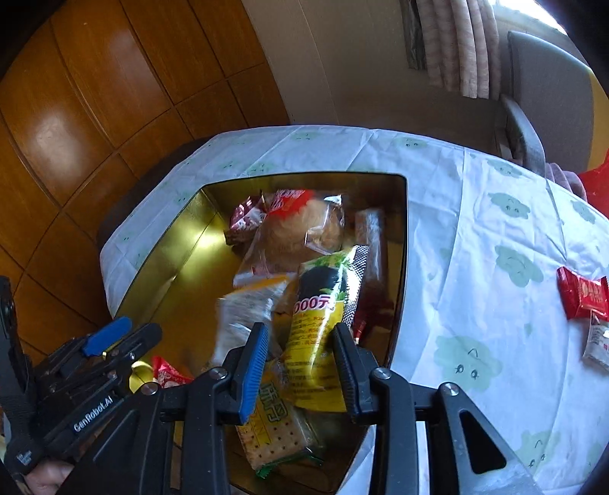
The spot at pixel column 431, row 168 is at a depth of 27.2 cm.
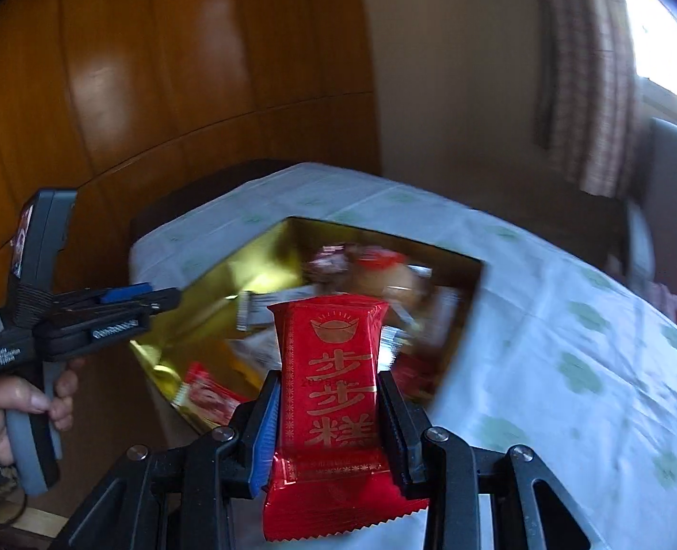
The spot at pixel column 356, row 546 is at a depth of 13.2 cm.
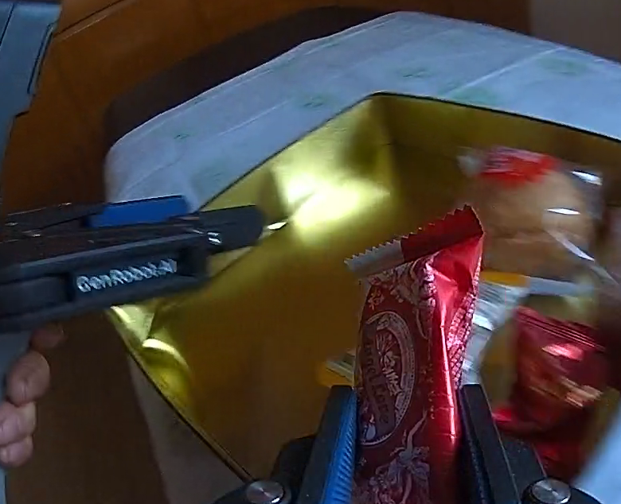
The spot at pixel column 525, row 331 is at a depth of 20.7 cm.
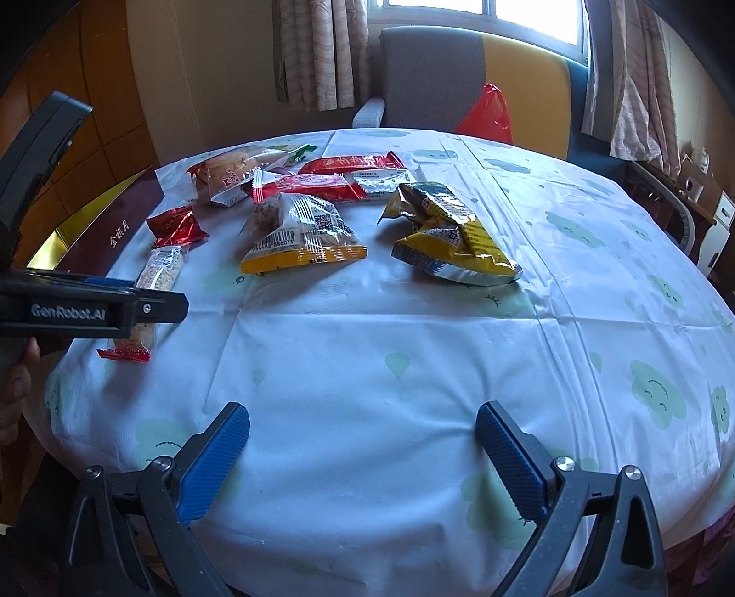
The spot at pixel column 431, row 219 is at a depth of 17.5 cm.
